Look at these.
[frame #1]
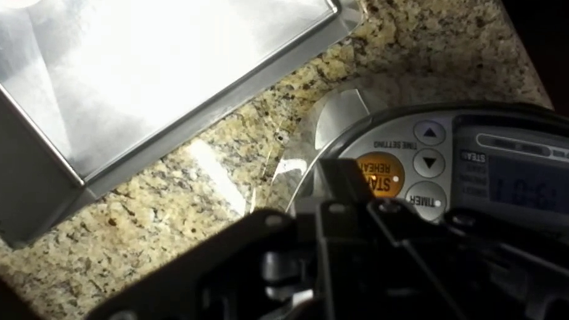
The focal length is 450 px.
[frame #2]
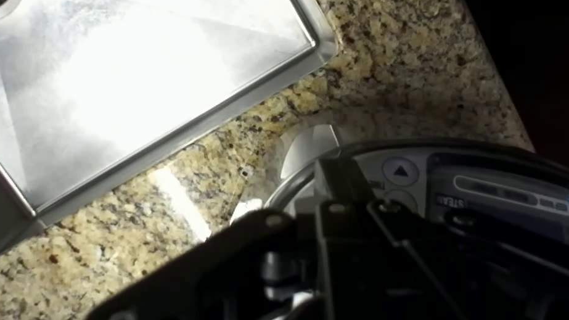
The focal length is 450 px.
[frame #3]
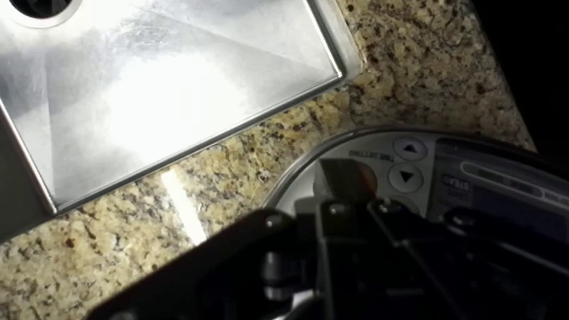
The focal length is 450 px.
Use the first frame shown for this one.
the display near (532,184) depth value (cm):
23.2
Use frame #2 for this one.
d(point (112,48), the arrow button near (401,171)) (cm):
37.9
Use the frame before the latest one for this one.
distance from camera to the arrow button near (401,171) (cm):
19.6
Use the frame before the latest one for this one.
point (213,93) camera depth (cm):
48.4
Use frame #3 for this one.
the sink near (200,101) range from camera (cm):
50.9
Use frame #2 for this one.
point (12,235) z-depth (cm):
46.6
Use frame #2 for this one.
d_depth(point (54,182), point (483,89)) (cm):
15.3
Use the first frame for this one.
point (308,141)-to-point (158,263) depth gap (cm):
9.3
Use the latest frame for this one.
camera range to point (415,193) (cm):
19.8
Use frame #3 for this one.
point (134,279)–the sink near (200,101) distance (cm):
21.3
